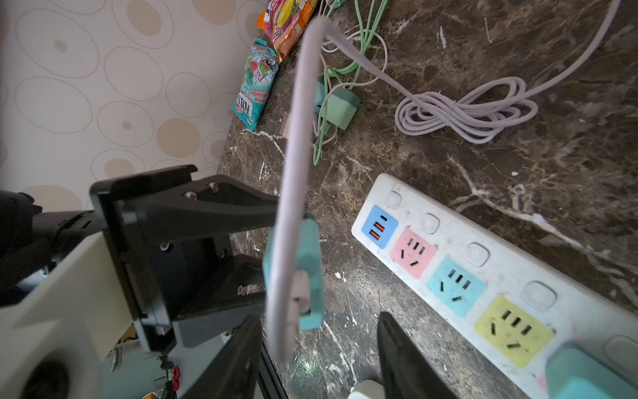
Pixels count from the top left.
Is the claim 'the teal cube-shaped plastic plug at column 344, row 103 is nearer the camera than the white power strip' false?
Yes.
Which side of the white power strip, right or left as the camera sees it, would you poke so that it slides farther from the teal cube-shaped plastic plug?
Left.
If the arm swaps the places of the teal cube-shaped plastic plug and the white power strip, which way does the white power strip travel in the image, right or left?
Left.
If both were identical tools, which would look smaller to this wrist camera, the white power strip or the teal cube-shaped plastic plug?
The teal cube-shaped plastic plug.
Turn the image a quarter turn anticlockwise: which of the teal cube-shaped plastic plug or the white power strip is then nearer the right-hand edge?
The white power strip.
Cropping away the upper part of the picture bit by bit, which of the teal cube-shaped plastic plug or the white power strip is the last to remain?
The white power strip.
